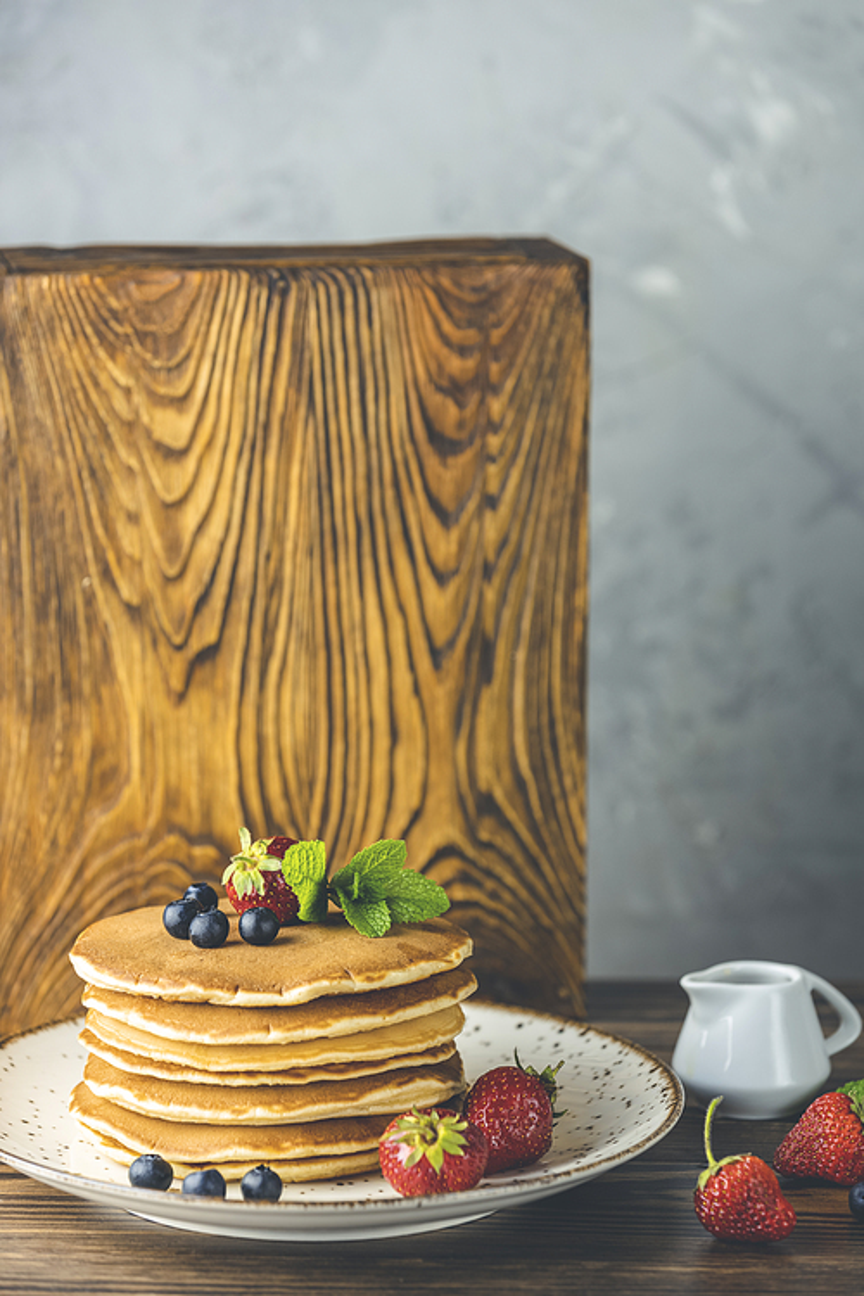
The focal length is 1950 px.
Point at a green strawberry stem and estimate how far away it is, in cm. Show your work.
Pixel: (707, 1146)
Opposite edges: (702, 1188), (714, 1098)
Size in the image = sqrt((714 - 702)^2 + (1188 - 1098)^2) = 91 px
True size ≈ 2.5 cm
Depth = focal length * true size / size in the image = 1950 * 2.5 / 91 = 53.6 cm
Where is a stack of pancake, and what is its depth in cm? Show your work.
Pixel: (266, 1042)
Opposite edges: (87, 1060), (463, 1022)
Size in the image = sqrt((463 - 87)^2 + (1060 - 1022)^2) = 378 px
True size ≈ 10.8 cm
Depth = focal length * true size / size in the image = 1950 * 10.8 / 378 = 55.7 cm
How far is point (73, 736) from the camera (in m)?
0.753
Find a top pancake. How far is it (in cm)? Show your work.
Pixel: (263, 965)
Opposite edges: (73, 961), (470, 951)
Size in the image = sqrt((470 - 73)^2 + (961 - 951)^2) = 397 px
True size ≈ 11.6 cm
Depth = focal length * true size / size in the image = 1950 * 11.6 / 397 = 57.0 cm
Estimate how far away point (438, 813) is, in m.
0.753
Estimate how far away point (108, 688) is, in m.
0.749
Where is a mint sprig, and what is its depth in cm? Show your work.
Pixel: (363, 887)
Opposite edges: (284, 873), (448, 902)
Size in the image = sqrt((448 - 284)^2 + (902 - 873)^2) = 167 px
True size ≈ 5.1 cm
Depth = focal length * true size / size in the image = 1950 * 5.1 / 167 = 59.6 cm
